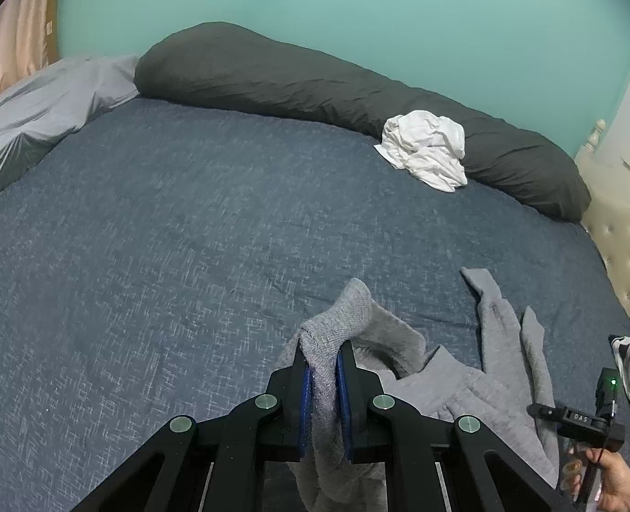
Give me the direct distance from the spot at <183, 89> to the spot at <142, 88>. (Unit: millimeters) Format: JSON -> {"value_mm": 175}
How far are the spot at <150, 383> and the spot at <342, 177> from each other (millimeters)? Format: JSON -> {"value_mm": 508}
I'd like the distance from the camera to the spot at <114, 190>. (Unit: millimeters) Format: JSON -> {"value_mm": 390}
How much extra distance from the camera does the spot at <142, 88> have compared with the spot at <152, 205> (millimeters)? Format: JSON -> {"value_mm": 244}
How far apart are the spot at <114, 190> and the spot at <526, 178> in real space, point to point (millimeters)? Format: JSON -> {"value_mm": 1171}
depth check: the spot at <526, 178> beyond the spot at <183, 89>? Format: JSON -> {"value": true}
